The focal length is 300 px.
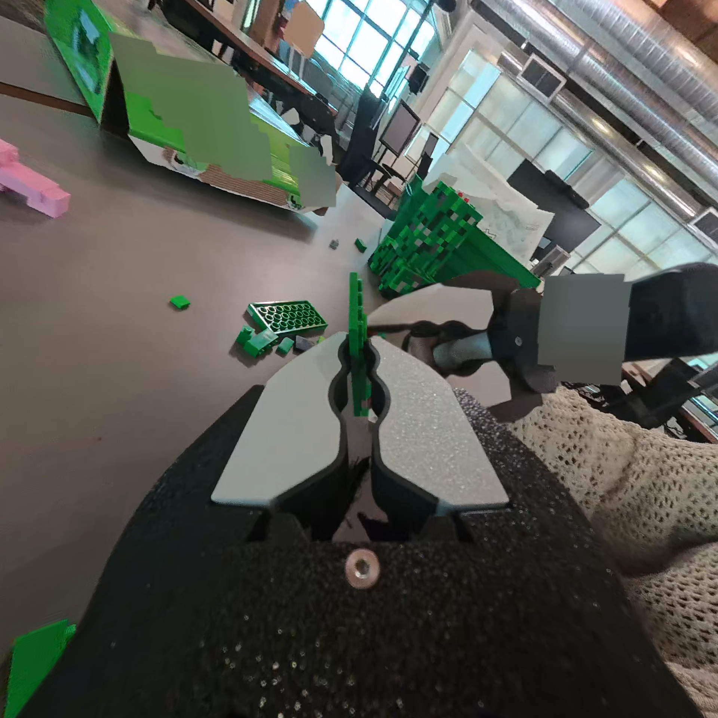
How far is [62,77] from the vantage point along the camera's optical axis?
0.303 metres

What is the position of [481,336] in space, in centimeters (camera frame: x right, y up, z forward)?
(8.5, 1.6, 20.9)

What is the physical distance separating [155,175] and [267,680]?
36.9 centimetres

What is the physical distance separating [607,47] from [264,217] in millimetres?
5212

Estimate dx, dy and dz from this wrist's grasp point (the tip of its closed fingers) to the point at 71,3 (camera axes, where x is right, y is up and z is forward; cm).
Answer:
(-27.7, 33.3, 14.6)

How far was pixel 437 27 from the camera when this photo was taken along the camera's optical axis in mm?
4665

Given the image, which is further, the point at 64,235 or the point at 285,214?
the point at 285,214

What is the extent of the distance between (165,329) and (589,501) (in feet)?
1.276

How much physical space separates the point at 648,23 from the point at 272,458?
524.9 cm

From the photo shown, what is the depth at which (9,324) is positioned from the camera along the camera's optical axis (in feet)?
0.428

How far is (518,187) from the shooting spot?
16.227ft

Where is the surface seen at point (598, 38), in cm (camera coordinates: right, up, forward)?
(260.8, 349.2, 328.5)

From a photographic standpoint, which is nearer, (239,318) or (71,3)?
(239,318)

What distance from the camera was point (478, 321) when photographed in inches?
7.30

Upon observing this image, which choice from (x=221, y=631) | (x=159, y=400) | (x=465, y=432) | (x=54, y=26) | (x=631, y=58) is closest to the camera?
(x=221, y=631)

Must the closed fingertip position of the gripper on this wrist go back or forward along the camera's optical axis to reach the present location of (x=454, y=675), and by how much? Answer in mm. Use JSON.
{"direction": "back", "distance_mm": 105}

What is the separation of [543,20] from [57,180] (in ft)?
18.998

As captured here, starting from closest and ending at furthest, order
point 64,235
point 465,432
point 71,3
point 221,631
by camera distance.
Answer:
1. point 221,631
2. point 465,432
3. point 64,235
4. point 71,3

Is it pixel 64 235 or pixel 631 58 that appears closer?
pixel 64 235

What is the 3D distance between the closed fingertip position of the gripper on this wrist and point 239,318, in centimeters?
11.5

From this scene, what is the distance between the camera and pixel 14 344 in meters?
0.126

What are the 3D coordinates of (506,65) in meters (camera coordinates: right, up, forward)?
(2.404, 4.768, 4.896)

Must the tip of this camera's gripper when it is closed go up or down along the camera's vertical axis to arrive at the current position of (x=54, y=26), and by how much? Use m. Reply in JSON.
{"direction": "up", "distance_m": 0.360}

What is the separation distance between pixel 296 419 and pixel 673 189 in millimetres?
7267

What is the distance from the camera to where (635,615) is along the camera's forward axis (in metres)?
0.278

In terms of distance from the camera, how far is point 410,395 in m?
0.092

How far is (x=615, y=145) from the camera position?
186.05 inches
